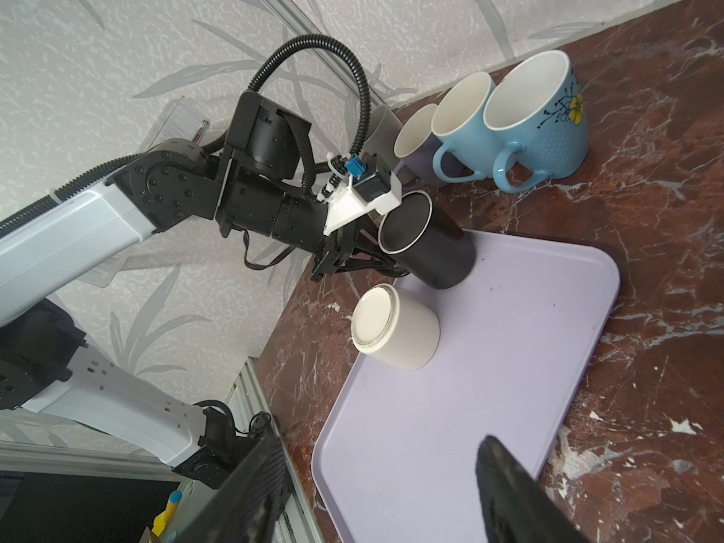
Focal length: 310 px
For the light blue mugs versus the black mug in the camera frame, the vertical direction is up.
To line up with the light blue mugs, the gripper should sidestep right.
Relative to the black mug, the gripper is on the left.
